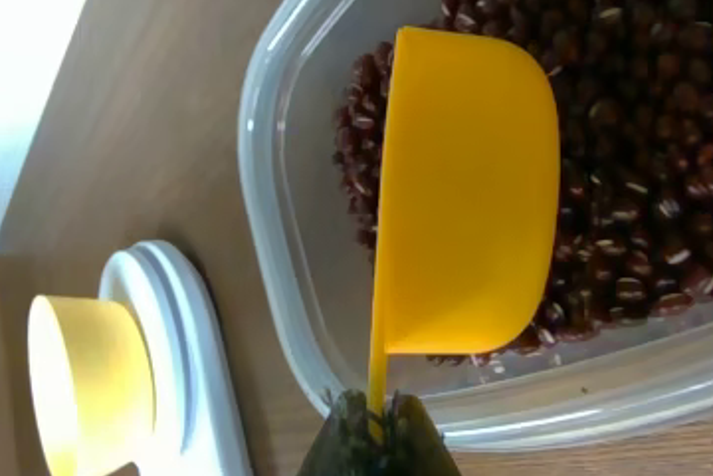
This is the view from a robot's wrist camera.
Hey, is the hand aimed at the scoop to within about 4 centimeters?
(1) Yes (2) No
=> 1
In the wrist camera's image, what's the vertical gap between the white scale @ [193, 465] and the gripper's pointing direction?
(1) down 23.3 centimeters (2) up 23.3 centimeters
=> 1
How far ahead of the fingertips is the scoop, measured along the gripper's pointing direction?
(1) 3.4 centimeters (2) 1.9 centimeters
=> 2
